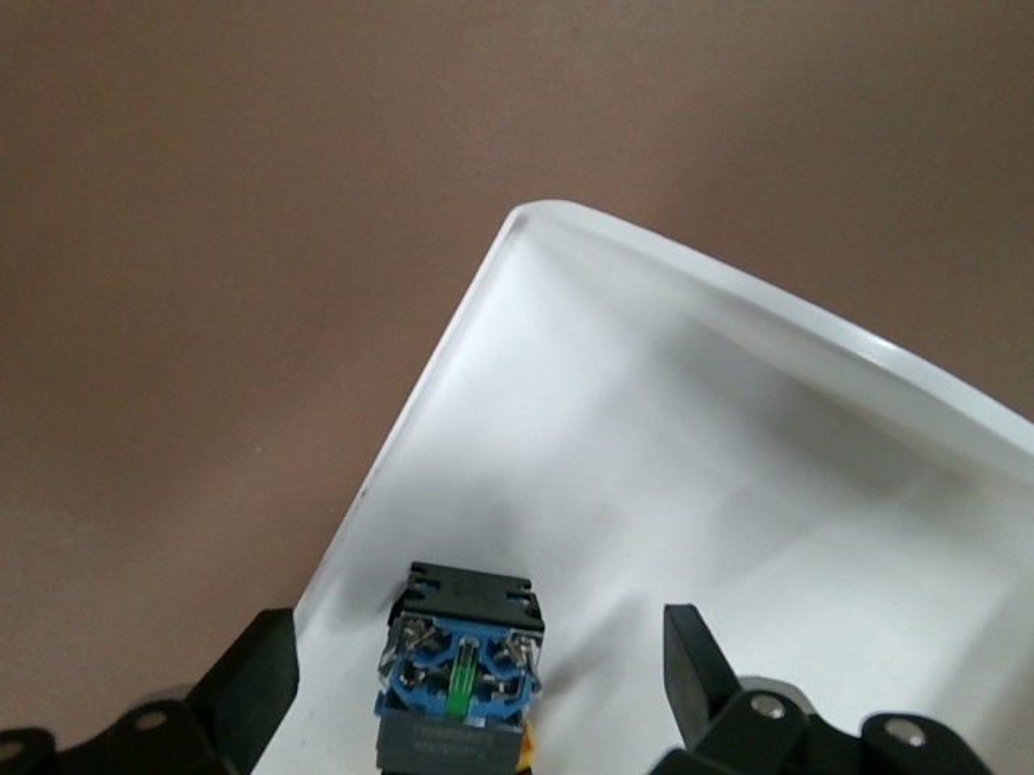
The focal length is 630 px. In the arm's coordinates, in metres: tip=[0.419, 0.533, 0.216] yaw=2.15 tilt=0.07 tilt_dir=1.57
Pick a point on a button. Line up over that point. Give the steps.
Button: pixel (461, 672)
Where the gripper would land: (479, 617)
Gap right in the picture: about -0.004 m
Gap up in the picture: about -0.002 m
Picture right, in the arm's axes = (cos(yaw), sin(yaw)) = (cos(2.15), sin(2.15)) = (-0.547, 0.837)
Picture up, in the arm's axes = (-sin(yaw), cos(yaw)) = (-0.837, -0.547)
Move = gap right * picture right + gap up * picture up = -0.004 * (-0.547, 0.837) + (-0.002) * (-0.837, -0.547) = (0.004, -0.002) m
Target = tip + move = (0.419, 0.533) + (0.004, -0.002) = (0.423, 0.531) m
Distance to move = sqrt(0.004^2 + (-0.002)^2) = 0.004 m
Already lined up (within 0.02 m)? 0.004 < 0.02, so yes
